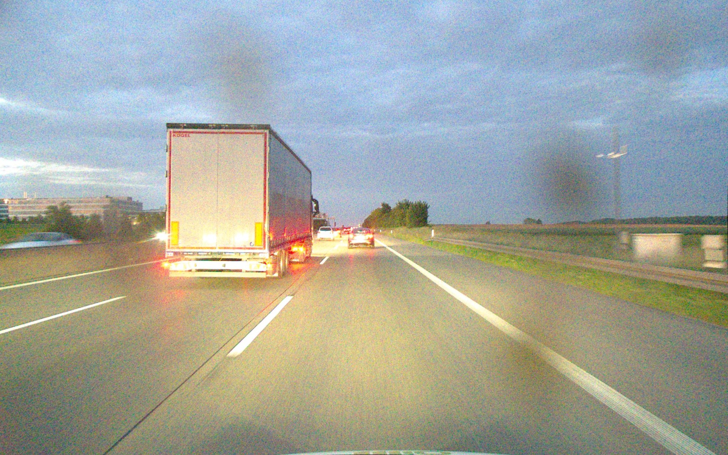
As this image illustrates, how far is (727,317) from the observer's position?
33.4 ft

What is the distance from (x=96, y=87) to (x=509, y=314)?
973 cm

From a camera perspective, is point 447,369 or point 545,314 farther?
point 545,314

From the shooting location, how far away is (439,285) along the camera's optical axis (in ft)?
54.2

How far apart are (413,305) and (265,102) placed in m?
5.42

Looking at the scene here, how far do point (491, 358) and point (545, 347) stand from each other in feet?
3.53

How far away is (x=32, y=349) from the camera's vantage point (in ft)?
25.7

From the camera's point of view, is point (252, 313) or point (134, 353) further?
point (252, 313)

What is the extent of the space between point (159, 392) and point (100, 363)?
63.4 inches

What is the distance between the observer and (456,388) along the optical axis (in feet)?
19.5

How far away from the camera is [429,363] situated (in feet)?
23.1

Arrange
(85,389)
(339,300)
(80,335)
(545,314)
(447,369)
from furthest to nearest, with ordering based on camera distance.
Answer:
1. (339,300)
2. (545,314)
3. (80,335)
4. (447,369)
5. (85,389)

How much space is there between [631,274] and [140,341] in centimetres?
1111

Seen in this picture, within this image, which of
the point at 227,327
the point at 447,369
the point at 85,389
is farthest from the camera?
the point at 227,327

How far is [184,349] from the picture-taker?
7789 mm

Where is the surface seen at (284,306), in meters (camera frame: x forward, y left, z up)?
(12.07, 1.68, -1.56)

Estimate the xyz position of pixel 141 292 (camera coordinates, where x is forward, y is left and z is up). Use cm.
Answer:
(1450, 540, -154)

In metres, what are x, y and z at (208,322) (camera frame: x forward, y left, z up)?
(9.99, 2.63, -1.54)

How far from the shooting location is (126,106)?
527 inches

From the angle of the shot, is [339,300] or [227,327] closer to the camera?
[227,327]

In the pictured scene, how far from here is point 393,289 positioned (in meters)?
15.7

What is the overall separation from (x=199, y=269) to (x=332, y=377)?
846cm

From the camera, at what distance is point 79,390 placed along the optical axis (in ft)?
19.0
